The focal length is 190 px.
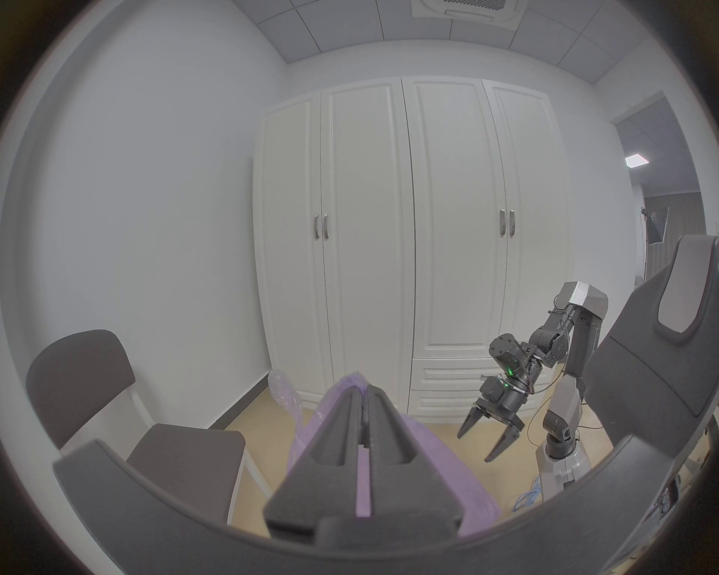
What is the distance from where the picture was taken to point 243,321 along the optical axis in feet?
3.635

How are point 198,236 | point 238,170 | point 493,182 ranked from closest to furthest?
1. point 493,182
2. point 198,236
3. point 238,170

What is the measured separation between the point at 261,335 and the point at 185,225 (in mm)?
853

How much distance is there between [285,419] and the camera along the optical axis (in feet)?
3.217

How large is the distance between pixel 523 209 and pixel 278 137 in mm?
1204

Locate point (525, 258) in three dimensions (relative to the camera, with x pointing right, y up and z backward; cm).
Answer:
(71.9, 12.6, -66.9)

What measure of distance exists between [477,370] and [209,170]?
1691mm

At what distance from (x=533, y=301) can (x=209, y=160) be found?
174.9 centimetres

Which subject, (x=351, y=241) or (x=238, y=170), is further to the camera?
(x=238, y=170)

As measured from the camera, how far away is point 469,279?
74.4 centimetres

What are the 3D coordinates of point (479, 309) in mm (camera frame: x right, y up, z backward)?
(525, -93, -756)

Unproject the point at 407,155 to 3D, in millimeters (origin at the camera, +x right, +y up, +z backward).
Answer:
(206, 556, -700)

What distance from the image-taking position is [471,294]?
29.70 inches

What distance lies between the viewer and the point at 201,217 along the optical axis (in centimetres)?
78.0

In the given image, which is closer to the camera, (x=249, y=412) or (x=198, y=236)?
(x=198, y=236)

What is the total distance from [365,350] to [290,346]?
414mm

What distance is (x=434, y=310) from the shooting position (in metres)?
0.801

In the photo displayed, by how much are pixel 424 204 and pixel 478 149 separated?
0.358 m

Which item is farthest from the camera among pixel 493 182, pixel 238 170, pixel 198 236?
pixel 238 170

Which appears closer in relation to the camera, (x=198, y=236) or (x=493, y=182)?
(x=493, y=182)

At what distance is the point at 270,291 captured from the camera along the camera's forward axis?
0.960m

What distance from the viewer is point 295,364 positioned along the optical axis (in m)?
1.013

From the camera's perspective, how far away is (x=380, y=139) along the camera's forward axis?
70.9cm
